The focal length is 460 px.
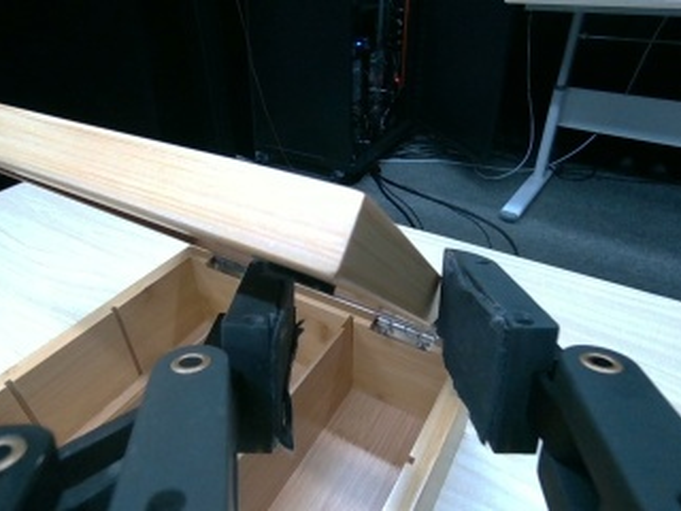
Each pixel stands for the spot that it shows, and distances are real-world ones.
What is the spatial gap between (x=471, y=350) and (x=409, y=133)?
2368 millimetres

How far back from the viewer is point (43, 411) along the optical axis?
270 mm

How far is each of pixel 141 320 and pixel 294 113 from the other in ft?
5.12

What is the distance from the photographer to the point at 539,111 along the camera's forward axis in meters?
2.07

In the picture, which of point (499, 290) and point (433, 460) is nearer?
point (499, 290)

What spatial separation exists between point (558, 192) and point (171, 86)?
1585 millimetres

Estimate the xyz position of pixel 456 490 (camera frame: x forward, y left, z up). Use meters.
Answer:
(0.274, -0.069, -0.139)

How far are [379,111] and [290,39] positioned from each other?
0.68 metres

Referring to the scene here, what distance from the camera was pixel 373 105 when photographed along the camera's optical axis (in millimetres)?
2124

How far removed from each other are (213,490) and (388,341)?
0.24 meters

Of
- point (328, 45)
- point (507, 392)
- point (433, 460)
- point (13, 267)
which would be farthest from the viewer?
point (328, 45)

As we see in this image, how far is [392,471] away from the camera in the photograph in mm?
282

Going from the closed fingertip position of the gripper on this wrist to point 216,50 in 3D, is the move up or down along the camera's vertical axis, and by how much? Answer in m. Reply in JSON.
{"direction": "up", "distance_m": 0.713}

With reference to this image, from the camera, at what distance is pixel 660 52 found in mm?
1699

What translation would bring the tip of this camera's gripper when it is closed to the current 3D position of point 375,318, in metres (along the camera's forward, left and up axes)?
(0.173, -0.015, -0.032)

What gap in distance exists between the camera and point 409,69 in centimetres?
221.5

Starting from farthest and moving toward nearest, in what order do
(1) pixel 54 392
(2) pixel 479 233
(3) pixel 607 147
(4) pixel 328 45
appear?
(3) pixel 607 147, (2) pixel 479 233, (4) pixel 328 45, (1) pixel 54 392

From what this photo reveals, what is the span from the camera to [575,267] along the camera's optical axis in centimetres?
152.9

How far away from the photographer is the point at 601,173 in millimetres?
2079

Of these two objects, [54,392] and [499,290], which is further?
[54,392]

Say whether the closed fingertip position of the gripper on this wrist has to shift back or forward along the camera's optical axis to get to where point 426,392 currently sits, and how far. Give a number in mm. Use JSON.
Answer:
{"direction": "forward", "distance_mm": 175}

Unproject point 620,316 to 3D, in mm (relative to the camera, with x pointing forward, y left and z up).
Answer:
(395, -237, -51)

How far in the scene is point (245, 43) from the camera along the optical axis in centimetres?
163.8

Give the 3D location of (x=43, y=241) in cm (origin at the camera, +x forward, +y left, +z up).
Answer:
(50.0, 32.7, 1.5)

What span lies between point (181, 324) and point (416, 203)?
5.241 feet

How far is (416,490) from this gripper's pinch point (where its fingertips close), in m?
0.13

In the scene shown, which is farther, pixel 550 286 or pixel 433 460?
pixel 550 286
